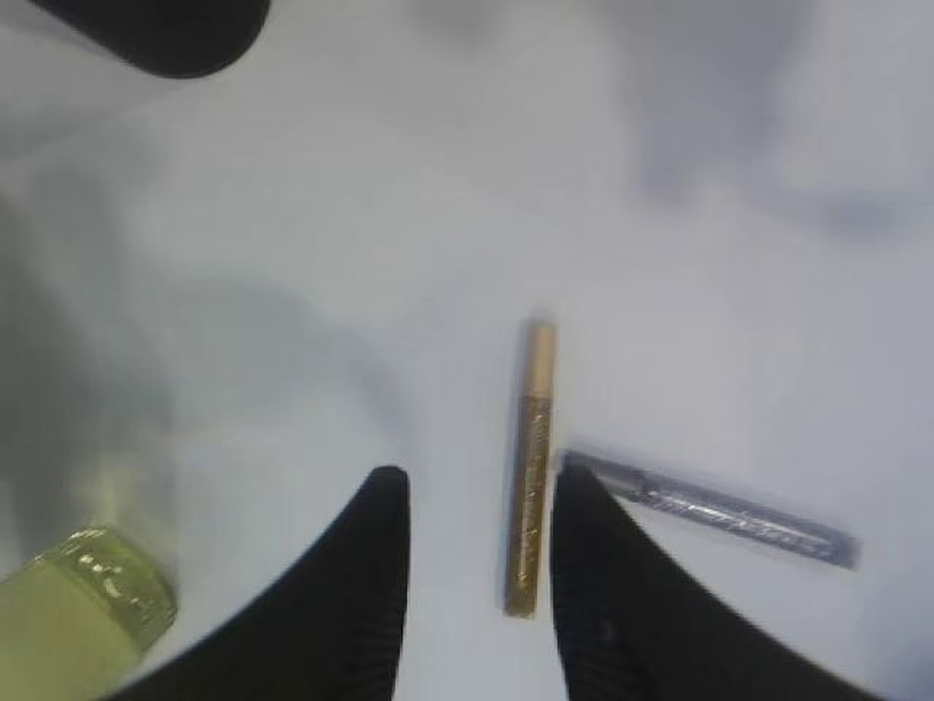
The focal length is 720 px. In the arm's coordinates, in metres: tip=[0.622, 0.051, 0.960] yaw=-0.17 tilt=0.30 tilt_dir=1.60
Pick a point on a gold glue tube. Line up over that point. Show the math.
Gold glue tube: at (533, 434)
Where the gripper would land: (501, 368)
Error right in the image ≈ 0.015 m
Error up in the image ≈ -0.027 m
Image right, in the arm's axes = (cos(yaw), sin(yaw)) = (cos(-0.17), sin(-0.17)) = (0.986, -0.169)
Image up, in the arm's axes = (-sin(yaw), cos(yaw)) = (0.169, 0.986)
Move = error right × image right + error up × image up = 0.015 × (0.986, -0.169) + (-0.027) × (0.169, 0.986) = (0.010, -0.029) m
New position = tip + move = (0.622, 0.051) + (0.010, -0.029) = (0.632, 0.022) m
Length of the move = √(0.010² + (-0.029)²) = 0.031 m
Lined up before the move (within 0.02 m)? 0.031 ≥ 0.02, so no
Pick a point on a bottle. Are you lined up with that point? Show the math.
Bottle: at (85, 609)
Where the gripper would land: (501, 368)
Error right in the image ≈ -0.153 m
Error up in the image ≈ -0.086 m
Image right, in the arm's axes = (cos(yaw), sin(yaw)) = (cos(-0.17), sin(-0.17)) = (0.986, -0.169)
Image up, in the arm's axes = (-sin(yaw), cos(yaw)) = (0.169, 0.986)
Move = error right × image right + error up × image up = -0.153 × (0.986, -0.169) + (-0.086) × (0.169, 0.986) = (-0.165, -0.059) m
New position = tip + move = (0.622, 0.051) + (-0.165, -0.059) = (0.457, -0.008) m
Length of the move = √((-0.165)² + (-0.059)²) = 0.175 m
Lined up (within 0.02 m)? 0.175 ≥ 0.02, so no
